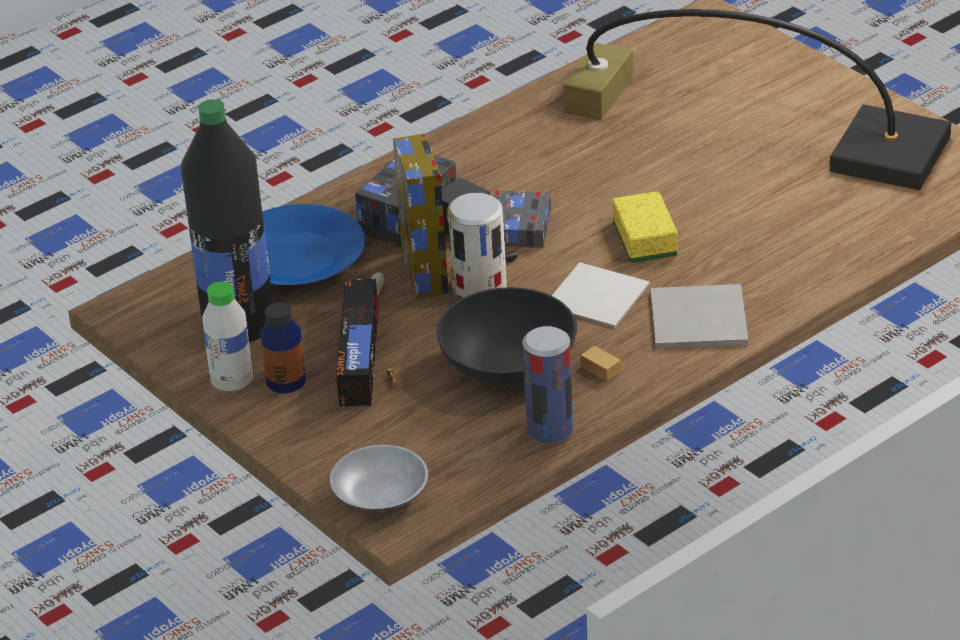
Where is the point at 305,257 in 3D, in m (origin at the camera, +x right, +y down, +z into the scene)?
(-0.217, -0.078, 3.494)

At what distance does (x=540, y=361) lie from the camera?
122.58 inches

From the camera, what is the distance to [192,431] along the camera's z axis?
4598 mm

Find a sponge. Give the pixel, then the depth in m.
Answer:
(645, 227), 3.454 m

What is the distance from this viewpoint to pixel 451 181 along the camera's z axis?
139.77 inches

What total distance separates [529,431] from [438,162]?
0.491m

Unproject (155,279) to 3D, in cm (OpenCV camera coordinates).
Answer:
(-40.2, -5.0, 348.0)

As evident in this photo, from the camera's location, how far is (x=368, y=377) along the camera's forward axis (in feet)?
10.611

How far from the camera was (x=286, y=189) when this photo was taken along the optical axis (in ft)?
16.869

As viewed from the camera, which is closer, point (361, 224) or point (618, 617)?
point (618, 617)

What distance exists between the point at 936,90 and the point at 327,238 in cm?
208.8

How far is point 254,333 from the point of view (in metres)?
3.364

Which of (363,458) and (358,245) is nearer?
(363,458)

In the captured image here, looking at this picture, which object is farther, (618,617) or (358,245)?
(358,245)

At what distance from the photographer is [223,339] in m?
3.249

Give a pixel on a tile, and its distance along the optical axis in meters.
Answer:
[699, 316], 3.352 meters

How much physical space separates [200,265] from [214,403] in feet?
0.546

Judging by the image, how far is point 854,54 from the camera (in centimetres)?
357.2

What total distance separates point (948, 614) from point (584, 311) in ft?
1.890
